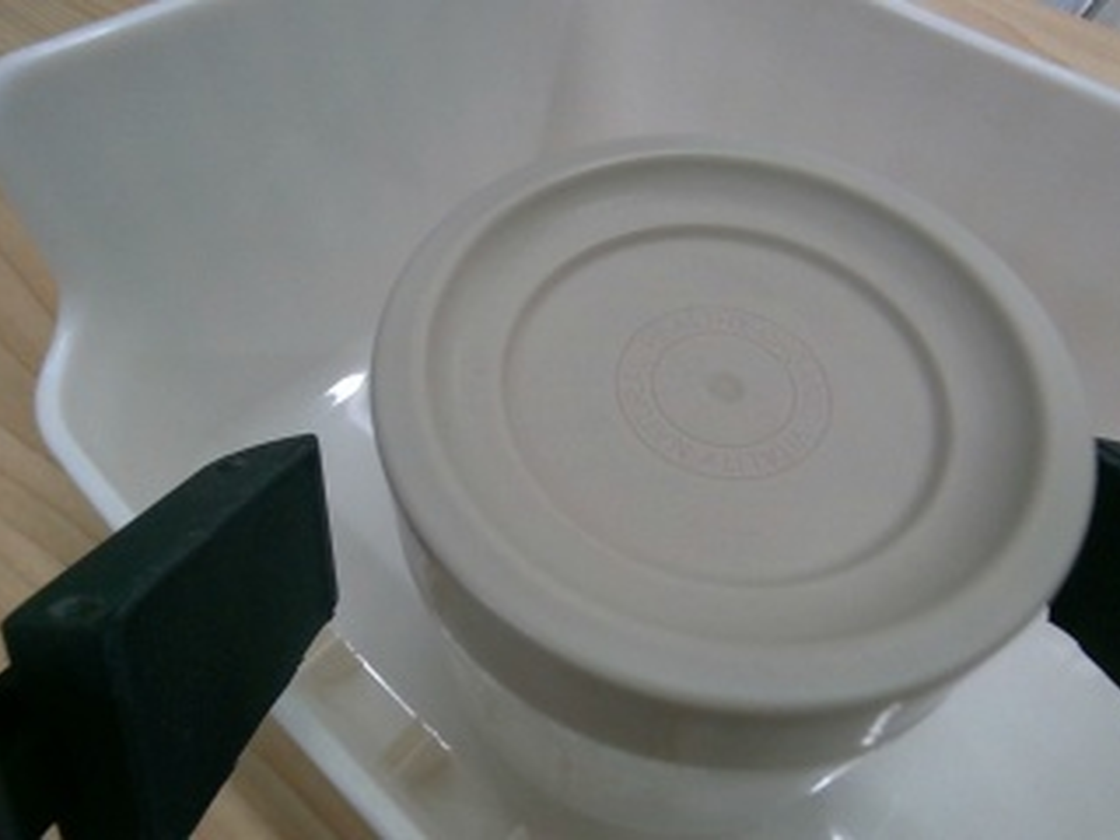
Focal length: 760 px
**width of the round cream-coloured plastic lid at pixel (733, 439)?**
Just about 7.5cm.

